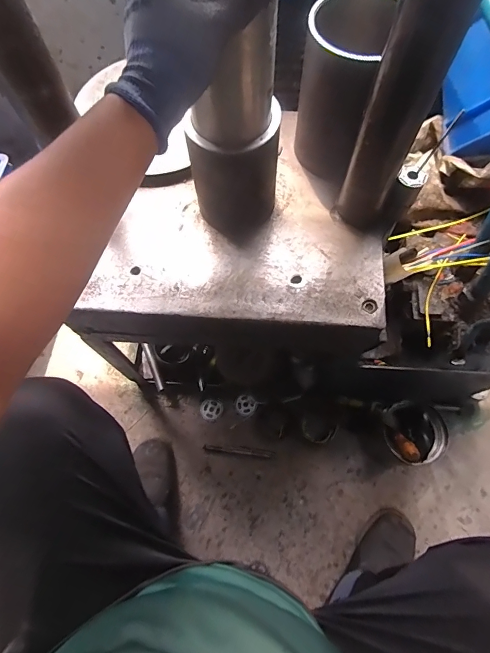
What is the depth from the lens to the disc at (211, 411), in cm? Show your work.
Opposite edges: (199, 410), (223, 410)
Real size across the view ≈ 5.7 cm
Apparent size = 223 - 199 = 24 px
Focal length ≈ 390 px
Distance from the camera = focal length · real size / apparent size = 390 · 5.7 / 24 = 92.6 cm
